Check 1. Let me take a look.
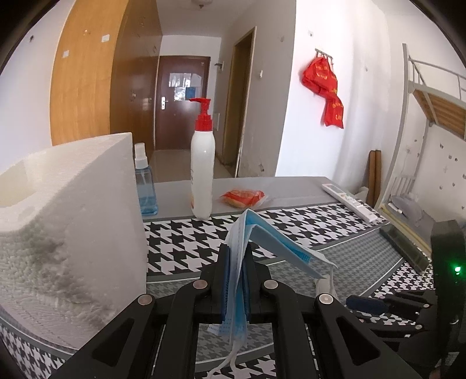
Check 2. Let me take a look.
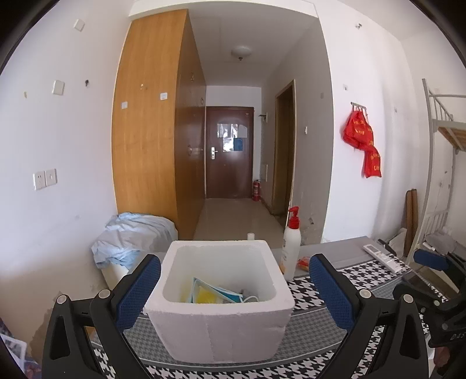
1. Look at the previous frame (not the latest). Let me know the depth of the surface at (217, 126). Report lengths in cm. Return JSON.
{"result_cm": 304.2}
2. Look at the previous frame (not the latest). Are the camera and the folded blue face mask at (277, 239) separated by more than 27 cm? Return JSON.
{"result": false}
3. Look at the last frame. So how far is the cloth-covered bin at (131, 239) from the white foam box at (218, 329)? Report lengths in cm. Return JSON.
{"result_cm": 113.0}
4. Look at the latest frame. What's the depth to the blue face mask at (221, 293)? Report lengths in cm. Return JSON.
{"result_cm": 28.5}
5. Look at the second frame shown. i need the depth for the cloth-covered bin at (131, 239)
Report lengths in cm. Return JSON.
{"result_cm": 106.7}
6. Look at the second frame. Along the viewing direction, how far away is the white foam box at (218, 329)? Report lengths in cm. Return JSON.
{"result_cm": 17.5}
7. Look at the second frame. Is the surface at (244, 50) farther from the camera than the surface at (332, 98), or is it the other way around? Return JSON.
{"result": "surface at (244, 50)"}
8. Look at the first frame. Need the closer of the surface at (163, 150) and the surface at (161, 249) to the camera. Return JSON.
{"result": "surface at (161, 249)"}
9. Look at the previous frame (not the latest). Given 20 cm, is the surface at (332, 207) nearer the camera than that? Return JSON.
{"result": false}
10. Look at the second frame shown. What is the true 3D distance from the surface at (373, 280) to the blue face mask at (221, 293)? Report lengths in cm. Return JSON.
{"result_cm": 44.8}
